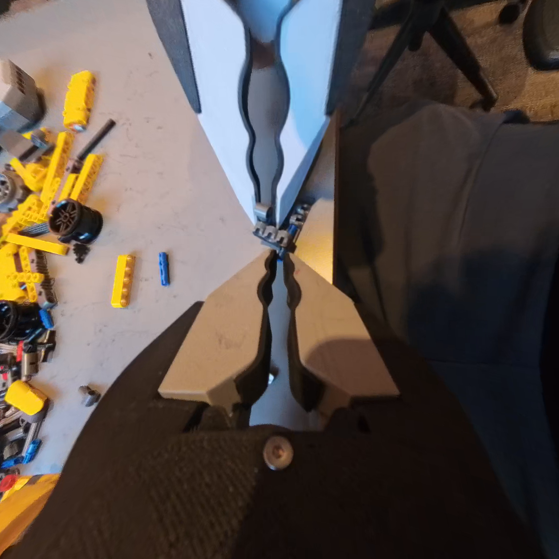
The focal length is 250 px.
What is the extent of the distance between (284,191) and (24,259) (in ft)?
0.767

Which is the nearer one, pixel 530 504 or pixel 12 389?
pixel 530 504

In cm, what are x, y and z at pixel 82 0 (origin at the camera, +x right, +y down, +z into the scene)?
(-22.3, -31.7, 28.4)

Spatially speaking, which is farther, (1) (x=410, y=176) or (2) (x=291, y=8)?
(1) (x=410, y=176)

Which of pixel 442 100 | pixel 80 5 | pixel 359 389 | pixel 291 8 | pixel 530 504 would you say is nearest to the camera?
pixel 359 389

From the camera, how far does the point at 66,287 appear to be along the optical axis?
0.202 m

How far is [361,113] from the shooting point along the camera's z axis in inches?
32.86

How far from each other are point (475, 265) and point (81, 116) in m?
0.366

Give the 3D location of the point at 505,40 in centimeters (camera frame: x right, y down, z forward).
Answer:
(75.3, -79.4, 81.6)

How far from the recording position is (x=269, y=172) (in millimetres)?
171

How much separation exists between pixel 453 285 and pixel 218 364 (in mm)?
202

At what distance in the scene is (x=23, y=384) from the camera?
0.615 ft

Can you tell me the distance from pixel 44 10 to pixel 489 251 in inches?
21.72

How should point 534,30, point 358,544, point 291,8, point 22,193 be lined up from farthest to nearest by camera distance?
point 22,193
point 534,30
point 291,8
point 358,544

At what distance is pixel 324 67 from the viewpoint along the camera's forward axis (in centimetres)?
10.8

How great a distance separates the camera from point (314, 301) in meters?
0.096

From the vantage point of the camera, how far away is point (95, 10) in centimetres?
27.2

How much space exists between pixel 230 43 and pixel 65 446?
0.848 ft

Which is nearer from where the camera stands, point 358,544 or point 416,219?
point 358,544

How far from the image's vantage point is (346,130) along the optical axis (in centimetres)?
28.0

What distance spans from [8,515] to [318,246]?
0.206 metres

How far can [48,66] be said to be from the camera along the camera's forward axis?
275 millimetres

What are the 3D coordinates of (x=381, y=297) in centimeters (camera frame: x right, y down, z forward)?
(9.5, 1.6, 22.9)
